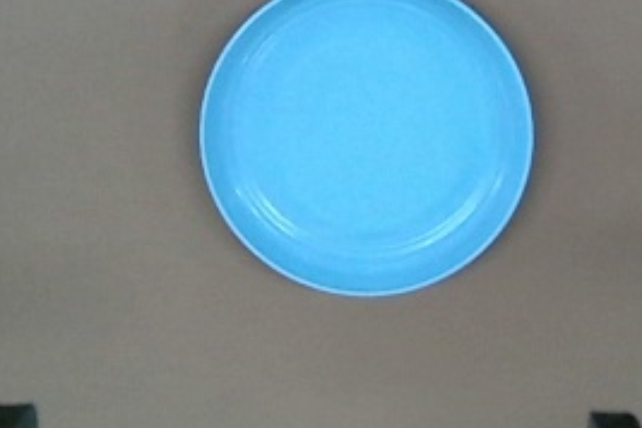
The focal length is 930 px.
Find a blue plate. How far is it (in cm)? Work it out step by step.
Location: (364, 109)
Edges: (200, 134), (532, 134)
Size in the image = 532 - 200 = 332 px
Real size ≈ 20.1 cm
Depth = focal length · real size / size in the image = 930 · 20.1 / 332 = 56.3 cm
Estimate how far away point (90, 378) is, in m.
0.62
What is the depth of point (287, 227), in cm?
58.2
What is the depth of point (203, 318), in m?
0.61
